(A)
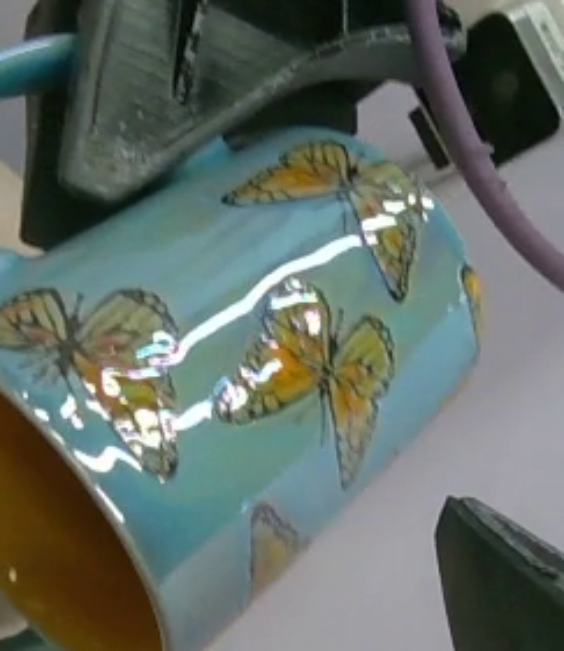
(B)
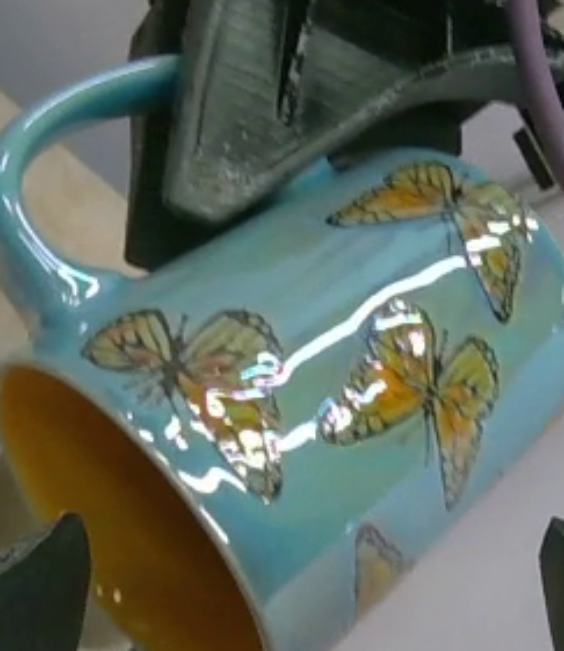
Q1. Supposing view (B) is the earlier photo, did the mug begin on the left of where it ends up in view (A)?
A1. No.

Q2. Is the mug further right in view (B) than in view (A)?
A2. Yes.

